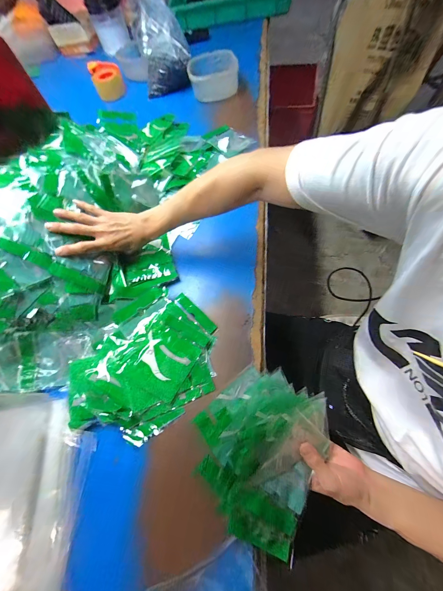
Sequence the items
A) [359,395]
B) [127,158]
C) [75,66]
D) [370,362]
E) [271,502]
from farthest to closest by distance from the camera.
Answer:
1. [75,66]
2. [127,158]
3. [359,395]
4. [370,362]
5. [271,502]

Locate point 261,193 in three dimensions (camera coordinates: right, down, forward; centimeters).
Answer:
(6.4, -16.2, 35.1)

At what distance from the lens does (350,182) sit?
0.803 feet

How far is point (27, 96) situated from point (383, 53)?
156.6 centimetres

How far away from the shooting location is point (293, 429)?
314 millimetres

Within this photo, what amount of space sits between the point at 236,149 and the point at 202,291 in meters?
0.461

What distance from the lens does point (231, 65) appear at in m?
0.734

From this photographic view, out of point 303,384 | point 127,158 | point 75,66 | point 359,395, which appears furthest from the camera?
point 75,66

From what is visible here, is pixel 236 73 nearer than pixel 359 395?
No

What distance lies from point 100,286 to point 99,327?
8.2 cm

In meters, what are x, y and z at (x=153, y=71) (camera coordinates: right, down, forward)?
(-0.251, -0.819, 0.814)

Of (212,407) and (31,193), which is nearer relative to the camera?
(212,407)

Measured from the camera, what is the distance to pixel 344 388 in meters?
0.441

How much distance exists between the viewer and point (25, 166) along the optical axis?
43.2cm

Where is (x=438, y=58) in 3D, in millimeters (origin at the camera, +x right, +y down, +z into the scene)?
(1240, -1353, 1270)

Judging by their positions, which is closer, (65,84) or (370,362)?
(370,362)

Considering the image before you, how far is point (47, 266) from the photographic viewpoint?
0.400 m

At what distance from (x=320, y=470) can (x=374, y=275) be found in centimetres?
116.4

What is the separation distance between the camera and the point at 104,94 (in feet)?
2.909

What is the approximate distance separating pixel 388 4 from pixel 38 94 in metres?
1.625

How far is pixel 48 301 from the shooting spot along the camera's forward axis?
15.70 inches

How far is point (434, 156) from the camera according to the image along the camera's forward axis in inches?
7.38

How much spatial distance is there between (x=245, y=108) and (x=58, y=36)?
964 mm
